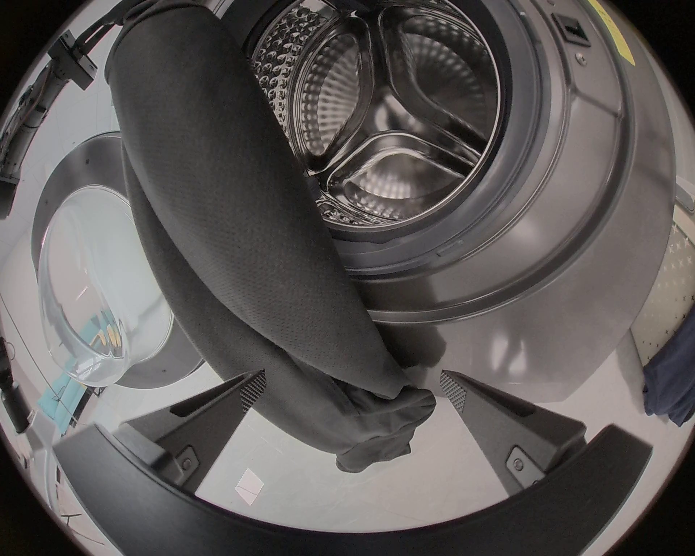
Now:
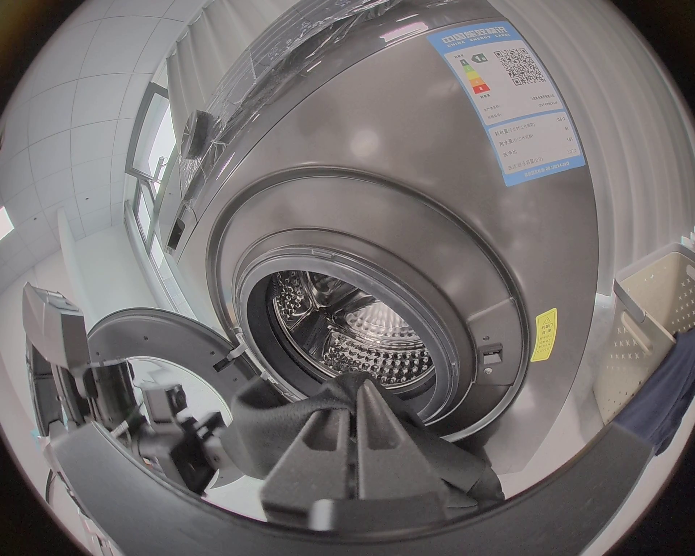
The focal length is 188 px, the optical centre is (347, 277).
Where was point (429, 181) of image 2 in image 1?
out of view
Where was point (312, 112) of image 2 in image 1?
out of view
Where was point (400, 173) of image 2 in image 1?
out of view
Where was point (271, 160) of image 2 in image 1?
out of view
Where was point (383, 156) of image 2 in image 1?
out of view
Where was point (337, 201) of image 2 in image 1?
out of view
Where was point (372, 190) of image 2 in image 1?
out of view
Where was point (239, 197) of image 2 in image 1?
out of view
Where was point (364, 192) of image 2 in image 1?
out of view
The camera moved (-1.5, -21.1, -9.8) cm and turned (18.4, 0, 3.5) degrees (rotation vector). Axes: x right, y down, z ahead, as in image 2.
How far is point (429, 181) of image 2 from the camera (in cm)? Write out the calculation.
Same point in image 1: out of view, so can't triangulate
Depth by eye: about 10.2 cm
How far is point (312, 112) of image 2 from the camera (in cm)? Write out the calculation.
Same point in image 1: out of view, so can't triangulate
Depth by eye: about 10.5 cm
